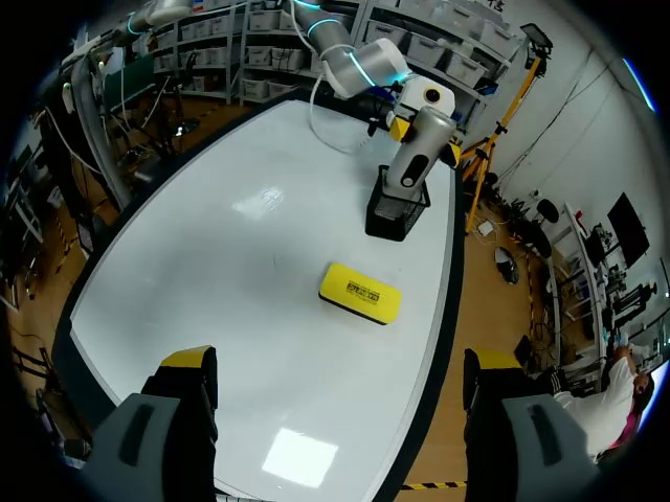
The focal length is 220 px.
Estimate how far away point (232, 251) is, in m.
0.305
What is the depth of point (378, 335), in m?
0.291
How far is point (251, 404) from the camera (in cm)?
21.0
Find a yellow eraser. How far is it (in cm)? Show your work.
Pixel: (361, 295)
Opposite edges: (325, 278), (397, 311)
Span in pixels = √((397 - 325)² + (311 - 278)²) = 79 px
Actual span ≈ 10.9 cm
Distance = focal length × actual span / span in pixels = 220 × 10.9 / 79 = 30.4 cm
